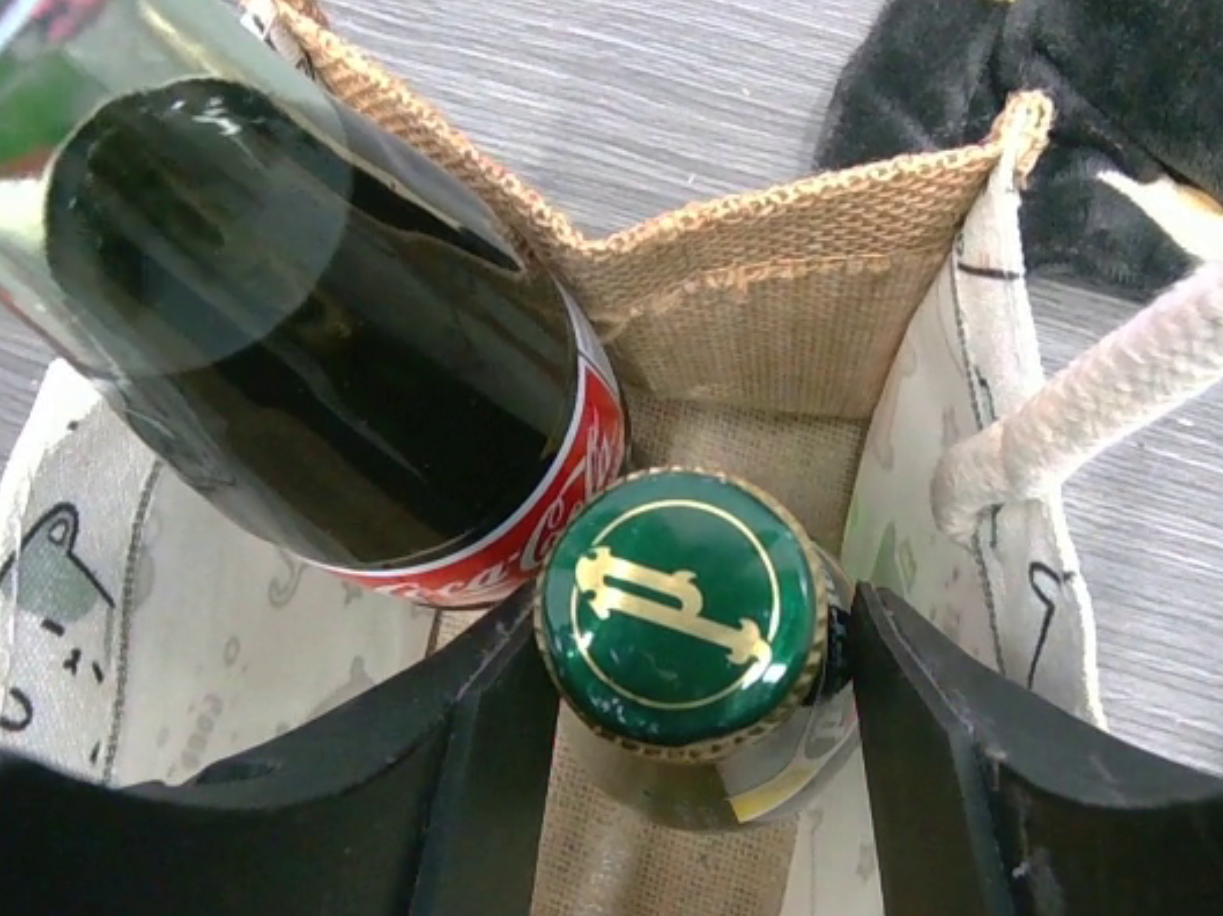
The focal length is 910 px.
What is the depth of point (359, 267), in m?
0.085
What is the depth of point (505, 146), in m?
0.295
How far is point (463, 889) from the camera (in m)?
0.091
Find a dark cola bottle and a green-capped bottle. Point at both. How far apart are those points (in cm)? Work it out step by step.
Dark cola bottle: at (287, 299), depth ~ 8.0 cm
Green-capped bottle: at (694, 611), depth ~ 11.3 cm
Offset in the image plane ~ 4.7 cm
Depth offset = 11.3 - 8.0 = 3.3 cm
Total distance = sqrt(offset in the image plane**2 + depth offset**2) = sqrt(4.7**2 + 3.3**2) = 5.7 cm
